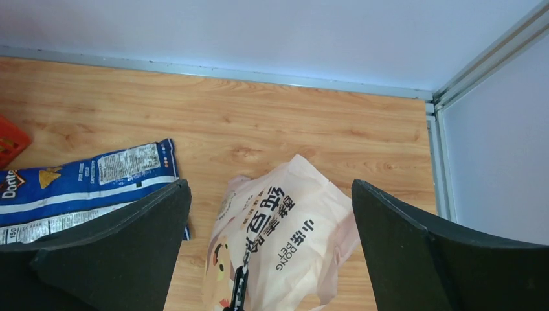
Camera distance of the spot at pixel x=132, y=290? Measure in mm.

About 90 millimetres.

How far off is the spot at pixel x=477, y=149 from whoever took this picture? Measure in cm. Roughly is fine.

50 centimetres or so.

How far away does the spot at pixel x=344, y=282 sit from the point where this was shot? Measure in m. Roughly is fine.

Roughly 0.45 metres from the viewpoint.

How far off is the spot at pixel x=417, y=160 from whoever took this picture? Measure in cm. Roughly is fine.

Depth: 53 centimetres.

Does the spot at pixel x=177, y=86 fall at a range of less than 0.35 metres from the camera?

no

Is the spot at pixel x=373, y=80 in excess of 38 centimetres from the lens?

yes

